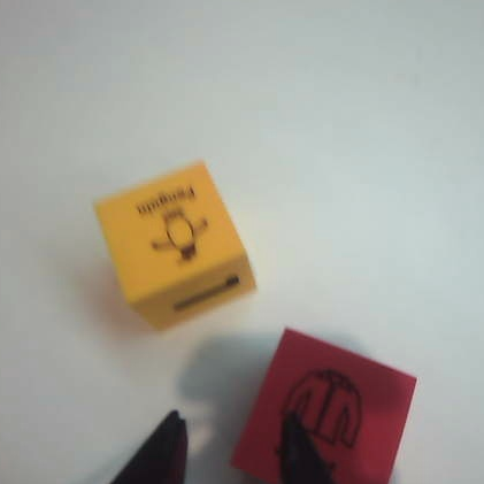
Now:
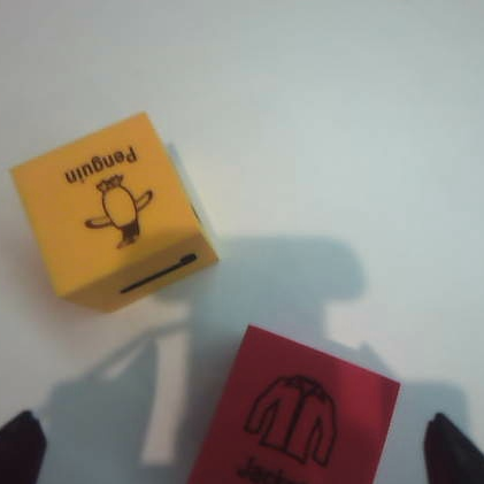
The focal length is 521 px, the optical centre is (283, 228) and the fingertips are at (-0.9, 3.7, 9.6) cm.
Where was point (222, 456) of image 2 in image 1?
[262, 437]
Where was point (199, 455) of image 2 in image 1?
[242, 436]
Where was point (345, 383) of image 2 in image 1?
[368, 377]
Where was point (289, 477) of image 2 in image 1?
[320, 456]
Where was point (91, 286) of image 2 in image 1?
[154, 296]
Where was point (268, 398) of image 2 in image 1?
[301, 388]
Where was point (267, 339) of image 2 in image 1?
[301, 339]
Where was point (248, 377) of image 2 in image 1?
[285, 369]
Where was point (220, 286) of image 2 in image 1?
[257, 308]
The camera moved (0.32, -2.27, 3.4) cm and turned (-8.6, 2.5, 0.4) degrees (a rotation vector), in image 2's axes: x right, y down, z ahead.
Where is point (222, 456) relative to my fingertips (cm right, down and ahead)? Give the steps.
In image 1: (262, 437)
Lens distortion: small
With the camera's turn undone = (262, 437) rotated by (8.6, -2.5, -0.4) degrees = (242, 351)
Disparity in y = 351 - 456 = -105 px
Pixels from centre = 351 - 228 = 123 px
Depth = (focal length × move down - pixels from centre × move ahead) / disparity = (521 × (-2.27) - 123 × 3.4) / (-105) = (-1182.67 - 418.2) / (-105) = -1600.87 / (-105) = 15.2 cm
Right of the camera = (x - centre x) × depth / focal length = (222 - 283) × 15.2 / 521 = -1.8 cm
Down from the camera = (y - centre y) × depth / focal length = (456 - 228) × 15.2 / 521 = 6.7 cm
Offset = (right, down, depth) - fingertips = (-1.8, 6.7, 15.2) - (-0.9, 3.7, 9.6) = (-0.9, 3.0, 5.6) cm
Is that point where the fingertips would close? no
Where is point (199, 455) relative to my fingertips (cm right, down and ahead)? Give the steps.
In image 1: (242, 436)
Lens distortion: small
With the camera's turn undone = (242, 436) rotated by (8.6, -2.5, -0.4) degrees = (223, 351)
Disparity in y = 351 - 455 = -104 px
Pixels from centre = 351 - 228 = 123 px
Depth = (focal length × move down - pixels from centre × move ahead) / disparity = (521 × (-2.27) - 123 × 3.4) / (-104) = (-1182.67 - 418.2) / (-104) = -1600.87 / (-104) = 15.4 cm
Right of the camera = (x - centre x) × depth / focal length = (199 - 283) × 15.4 / 521 = -2.5 cm
Down from the camera = (y - centre y) × depth / focal length = (455 - 228) × 15.4 / 521 = 6.7 cm
Offset = (right, down, depth) - fingertips = (-2.5, 6.7, 15.4) - (-0.9, 3.7, 9.6) = (-1.6, 3.0, 5.8) cm
Is that point where the fingertips would close? no
